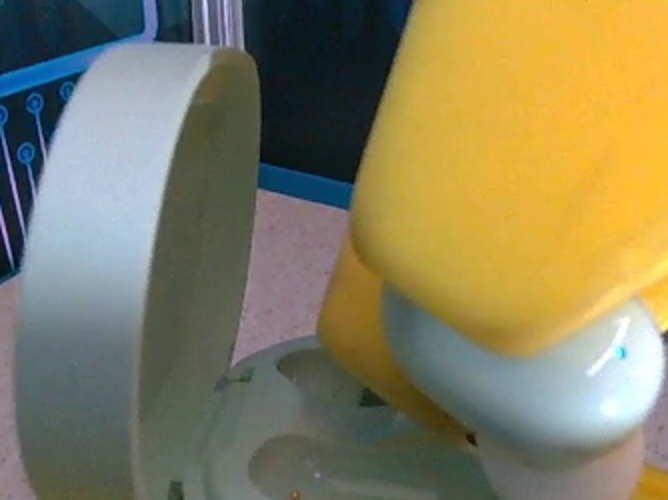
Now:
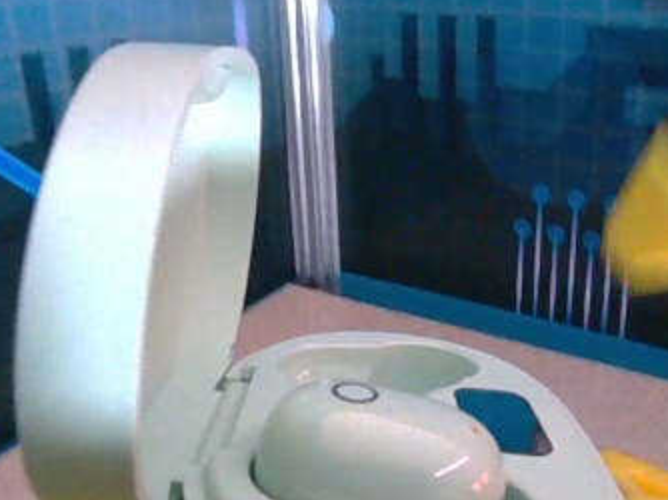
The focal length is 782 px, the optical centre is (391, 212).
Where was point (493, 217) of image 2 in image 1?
hidden
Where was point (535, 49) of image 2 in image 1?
out of view
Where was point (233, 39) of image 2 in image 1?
out of view
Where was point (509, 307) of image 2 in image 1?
hidden
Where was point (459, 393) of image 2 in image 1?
moved
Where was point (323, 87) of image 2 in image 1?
out of view
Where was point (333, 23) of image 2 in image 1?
out of view
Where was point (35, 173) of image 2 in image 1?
out of view
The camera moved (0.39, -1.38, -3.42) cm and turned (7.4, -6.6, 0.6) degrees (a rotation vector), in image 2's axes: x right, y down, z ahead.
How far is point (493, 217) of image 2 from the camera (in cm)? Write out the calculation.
In image 1: hidden, so can't triangulate
Depth by eye ≈ 80.6 cm
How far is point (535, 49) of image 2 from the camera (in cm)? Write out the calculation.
In image 1: out of view, so can't triangulate
Depth by eye ≈ 72.6 cm
